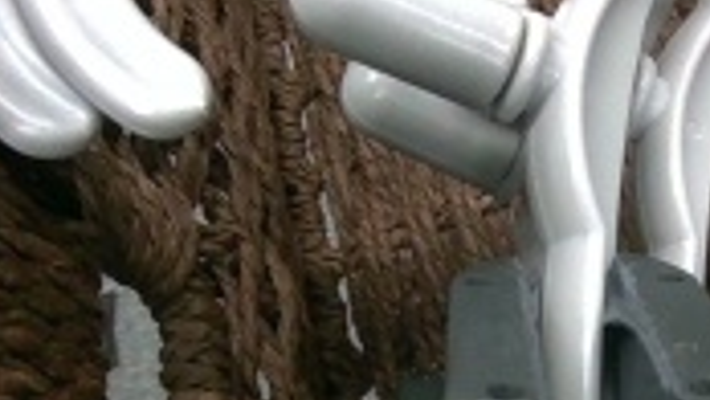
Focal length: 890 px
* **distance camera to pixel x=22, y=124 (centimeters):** 10.2
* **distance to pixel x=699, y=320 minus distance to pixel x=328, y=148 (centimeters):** -13.4
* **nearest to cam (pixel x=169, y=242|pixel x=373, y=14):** pixel x=373, y=14
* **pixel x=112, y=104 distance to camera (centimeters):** 10.0
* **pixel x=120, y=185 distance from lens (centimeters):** 12.9
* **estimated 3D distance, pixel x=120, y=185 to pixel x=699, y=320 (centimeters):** 8.1
